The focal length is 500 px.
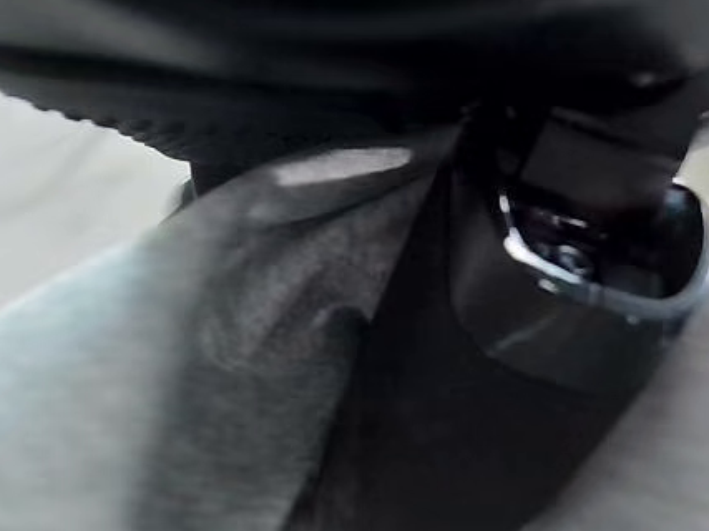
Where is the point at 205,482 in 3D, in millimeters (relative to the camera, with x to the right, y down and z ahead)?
(-24, 34, 81)

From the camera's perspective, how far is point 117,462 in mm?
78

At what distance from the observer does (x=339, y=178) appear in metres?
0.082

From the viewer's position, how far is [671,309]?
6.4cm

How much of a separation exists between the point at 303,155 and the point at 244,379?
3.9 cm

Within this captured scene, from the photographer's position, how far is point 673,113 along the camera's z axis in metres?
0.066

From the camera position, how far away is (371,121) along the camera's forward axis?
7.4cm

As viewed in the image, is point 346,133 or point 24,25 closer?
point 24,25

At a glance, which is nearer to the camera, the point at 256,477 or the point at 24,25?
the point at 24,25

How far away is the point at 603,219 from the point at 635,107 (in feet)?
0.051

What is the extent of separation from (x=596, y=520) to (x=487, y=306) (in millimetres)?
40

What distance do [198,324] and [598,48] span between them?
0.070 metres

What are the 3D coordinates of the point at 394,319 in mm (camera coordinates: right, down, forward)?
(6, 9, 81)

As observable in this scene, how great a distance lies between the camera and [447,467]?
0.079m

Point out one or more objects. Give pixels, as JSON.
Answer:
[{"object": "grey cloth", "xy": [60, 455]}]

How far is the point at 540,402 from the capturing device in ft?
0.239

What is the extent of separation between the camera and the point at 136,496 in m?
0.077

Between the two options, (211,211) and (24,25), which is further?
(211,211)
